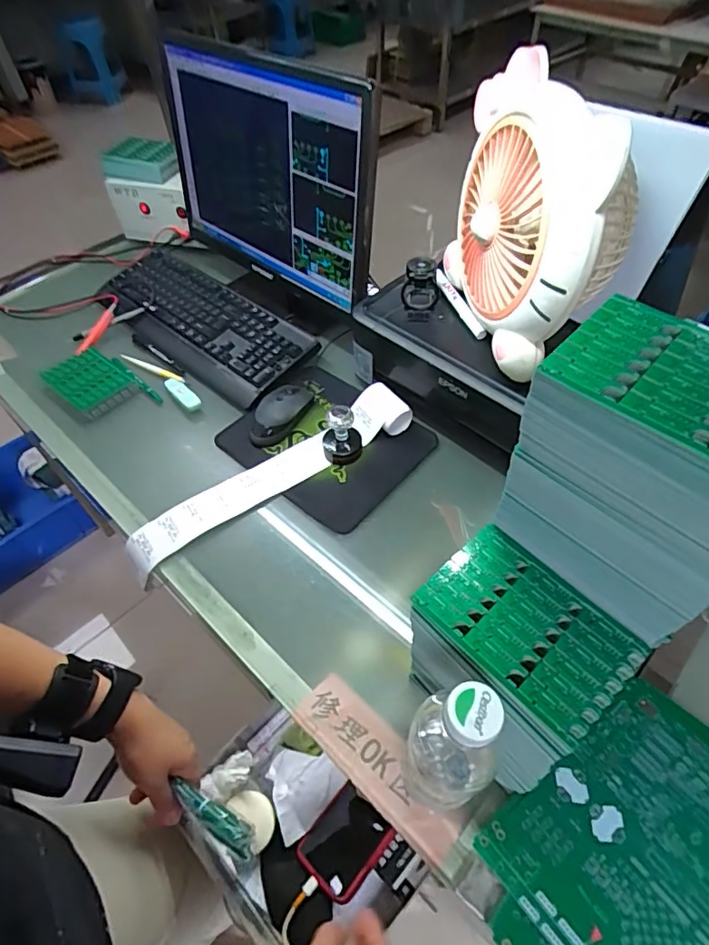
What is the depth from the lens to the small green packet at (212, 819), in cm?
45.6
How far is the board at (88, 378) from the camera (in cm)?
78.9
